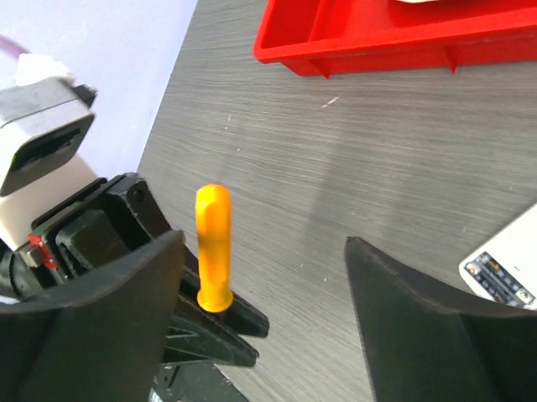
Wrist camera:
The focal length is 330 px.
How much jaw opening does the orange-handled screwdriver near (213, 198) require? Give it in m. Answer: approx. 0.014 m
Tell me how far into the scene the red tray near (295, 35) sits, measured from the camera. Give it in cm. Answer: approx. 42.0 cm
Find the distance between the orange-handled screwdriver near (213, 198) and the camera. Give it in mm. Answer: approx. 139 mm
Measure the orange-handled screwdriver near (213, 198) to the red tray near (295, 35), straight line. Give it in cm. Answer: approx. 35.6 cm
